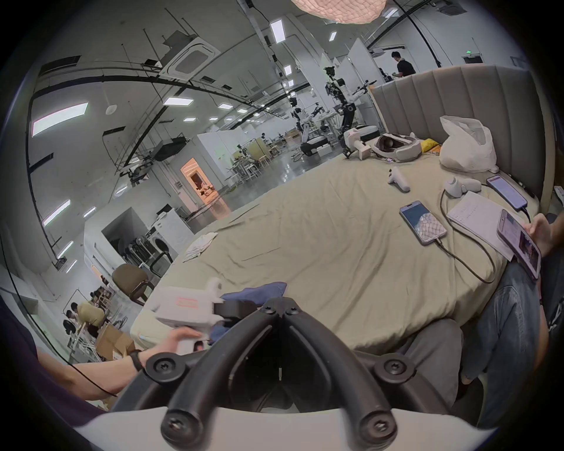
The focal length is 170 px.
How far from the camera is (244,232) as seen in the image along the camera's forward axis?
849mm

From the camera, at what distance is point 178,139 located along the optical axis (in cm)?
573.3

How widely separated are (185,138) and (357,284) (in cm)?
848.5

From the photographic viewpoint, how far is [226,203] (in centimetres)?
484.5

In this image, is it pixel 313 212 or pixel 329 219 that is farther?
pixel 313 212

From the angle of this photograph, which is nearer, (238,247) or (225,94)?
(238,247)

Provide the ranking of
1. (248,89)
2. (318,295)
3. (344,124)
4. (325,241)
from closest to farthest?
1. (318,295)
2. (325,241)
3. (344,124)
4. (248,89)

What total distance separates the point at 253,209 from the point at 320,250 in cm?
72.4

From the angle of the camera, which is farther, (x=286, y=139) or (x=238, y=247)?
(x=286, y=139)

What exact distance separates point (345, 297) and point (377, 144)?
781 millimetres

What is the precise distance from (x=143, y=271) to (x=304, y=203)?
1.767 metres

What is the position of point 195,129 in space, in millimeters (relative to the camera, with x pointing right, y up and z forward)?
(-4074, 4493, 6303)

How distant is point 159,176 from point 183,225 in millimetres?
5679

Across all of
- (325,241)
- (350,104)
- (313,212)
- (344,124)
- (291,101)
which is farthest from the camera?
(291,101)

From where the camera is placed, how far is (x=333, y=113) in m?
2.984

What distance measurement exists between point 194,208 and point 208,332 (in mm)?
8084

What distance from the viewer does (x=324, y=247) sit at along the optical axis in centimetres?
45.6

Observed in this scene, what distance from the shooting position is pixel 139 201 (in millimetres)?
5452

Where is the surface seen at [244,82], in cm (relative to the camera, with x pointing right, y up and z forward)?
(-177.1, 671.2, 577.8)

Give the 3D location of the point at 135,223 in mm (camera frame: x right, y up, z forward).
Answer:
(-6399, 81, 5461)

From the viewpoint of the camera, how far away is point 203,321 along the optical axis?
23.2 cm

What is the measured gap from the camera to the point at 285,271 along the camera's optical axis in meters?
0.460

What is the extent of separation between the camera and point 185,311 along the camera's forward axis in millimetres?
231
